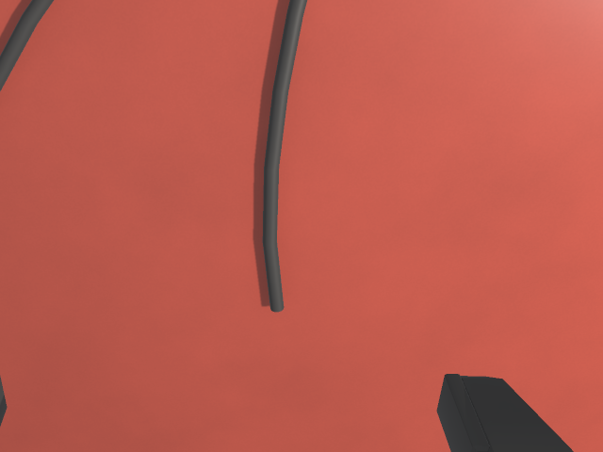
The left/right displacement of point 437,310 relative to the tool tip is 0.09 m right.
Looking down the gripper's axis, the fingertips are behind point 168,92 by 0.16 m.
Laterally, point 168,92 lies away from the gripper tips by 0.02 m left.
